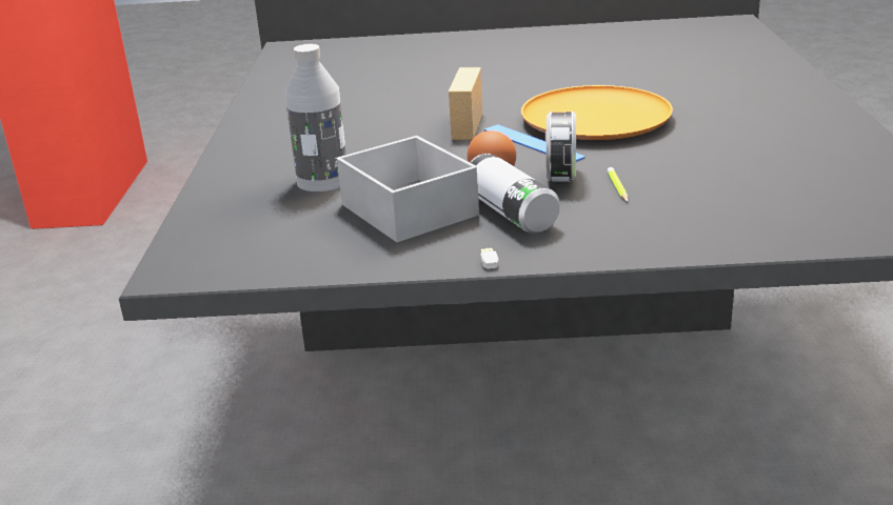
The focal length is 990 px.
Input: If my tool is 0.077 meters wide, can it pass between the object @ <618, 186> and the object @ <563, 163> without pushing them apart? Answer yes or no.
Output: no
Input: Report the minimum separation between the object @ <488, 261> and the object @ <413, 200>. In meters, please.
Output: 0.085
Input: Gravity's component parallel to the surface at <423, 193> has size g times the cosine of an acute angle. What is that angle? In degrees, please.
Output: 0
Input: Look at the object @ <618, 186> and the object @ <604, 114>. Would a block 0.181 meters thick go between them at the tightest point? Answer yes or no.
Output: no
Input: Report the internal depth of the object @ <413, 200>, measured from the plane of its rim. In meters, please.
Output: 0.057
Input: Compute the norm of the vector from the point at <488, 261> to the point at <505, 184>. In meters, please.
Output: 0.118
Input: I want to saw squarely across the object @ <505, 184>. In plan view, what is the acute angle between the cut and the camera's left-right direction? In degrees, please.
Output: 26
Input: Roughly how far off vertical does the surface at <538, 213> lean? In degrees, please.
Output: 0
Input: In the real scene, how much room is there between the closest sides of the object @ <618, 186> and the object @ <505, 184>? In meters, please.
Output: 0.100
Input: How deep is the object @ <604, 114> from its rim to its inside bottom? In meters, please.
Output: 0.017
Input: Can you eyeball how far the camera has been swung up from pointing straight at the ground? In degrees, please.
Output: 63
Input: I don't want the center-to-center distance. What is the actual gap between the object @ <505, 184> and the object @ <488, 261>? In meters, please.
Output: 0.048
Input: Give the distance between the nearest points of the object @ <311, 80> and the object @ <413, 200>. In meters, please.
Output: 0.048
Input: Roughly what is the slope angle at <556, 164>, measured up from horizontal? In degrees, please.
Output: 81
